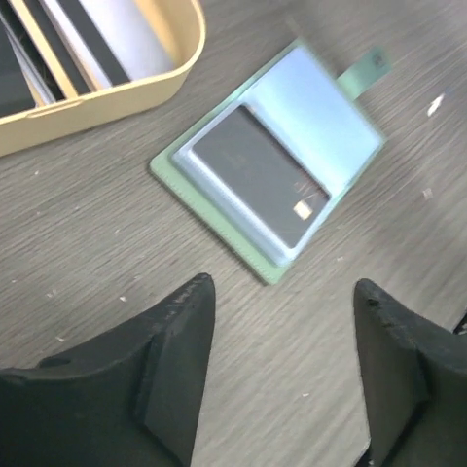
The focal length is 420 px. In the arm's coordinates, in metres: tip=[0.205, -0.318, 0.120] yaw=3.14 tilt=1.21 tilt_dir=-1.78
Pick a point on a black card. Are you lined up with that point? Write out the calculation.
Black card: pixel (260, 176)
Spot straight below the gripper: (195, 313)
Offset right in the picture ≈ 0.031 m
Offset up in the picture ≈ 0.084 m
Picture right, in the arm's axes = (cos(yaw), sin(yaw)) = (cos(3.14), sin(3.14)) = (-1.000, 0.002)
Picture up, in the arm's axes = (-sin(yaw), cos(yaw)) = (-0.002, -1.000)
Move = offset right × picture right + offset up × picture up = 0.031 × (-1.000, 0.002) + 0.084 × (-0.002, -1.000) = (-0.031, -0.084) m
New position = tip + move = (0.205, -0.318) + (-0.031, -0.084) = (0.174, -0.402) m
Distance to move = √((-0.031)² + (-0.084)²) = 0.090 m
Lined up (within 0.02 m)? 0.090 ≥ 0.02, so no
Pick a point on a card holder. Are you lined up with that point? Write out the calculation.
Card holder: pixel (333, 109)
Spot straight below the gripper: (195, 313)
Offset right in the picture ≈ 0.092 m
Offset up in the picture ≈ 0.153 m
Picture right, in the arm's axes = (cos(yaw), sin(yaw)) = (cos(3.14), sin(3.14)) = (-1.000, 0.002)
Picture up, in the arm's axes = (-sin(yaw), cos(yaw)) = (-0.002, -1.000)
Move = offset right × picture right + offset up × picture up = 0.092 × (-1.000, 0.002) + 0.153 × (-0.002, -1.000) = (-0.092, -0.153) m
New position = tip + move = (0.205, -0.318) + (-0.092, -0.153) = (0.113, -0.471) m
Distance to move = √((-0.092)² + (-0.153)²) = 0.179 m
Lined up (within 0.02 m)? 0.179 ≥ 0.02, so no
